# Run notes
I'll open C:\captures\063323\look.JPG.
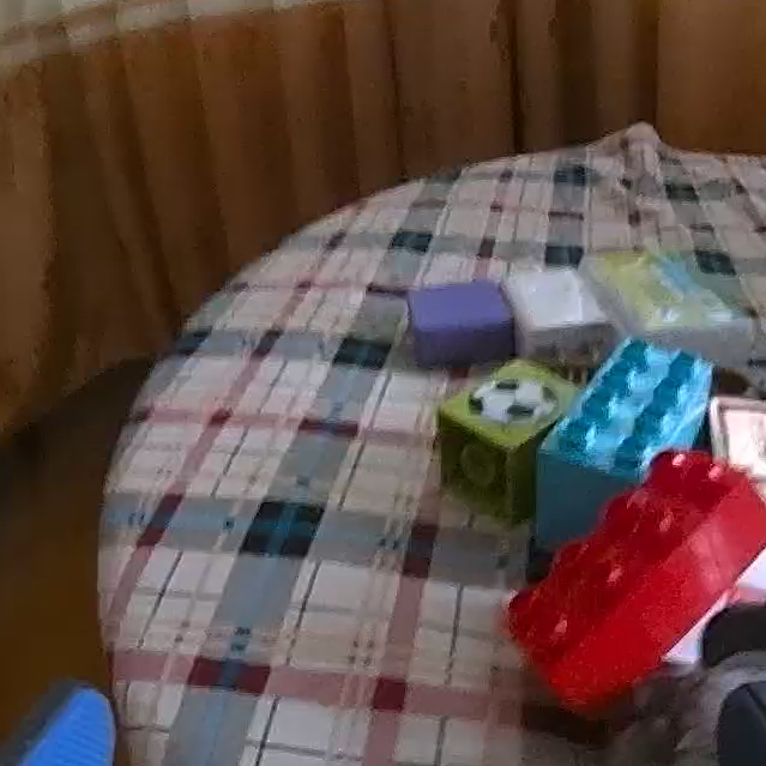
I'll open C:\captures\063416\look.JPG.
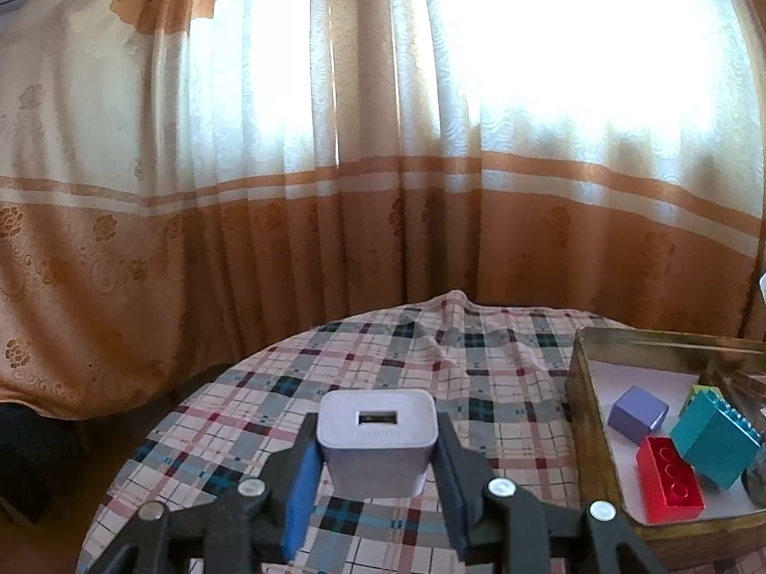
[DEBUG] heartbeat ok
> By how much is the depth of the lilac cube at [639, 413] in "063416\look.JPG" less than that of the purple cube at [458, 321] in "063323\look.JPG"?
9.3 cm
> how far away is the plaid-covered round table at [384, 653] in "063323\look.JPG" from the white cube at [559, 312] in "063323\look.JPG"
16.2 cm
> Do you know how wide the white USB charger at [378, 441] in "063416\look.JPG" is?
3.4 cm
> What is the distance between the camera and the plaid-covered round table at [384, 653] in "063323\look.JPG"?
17.8 cm
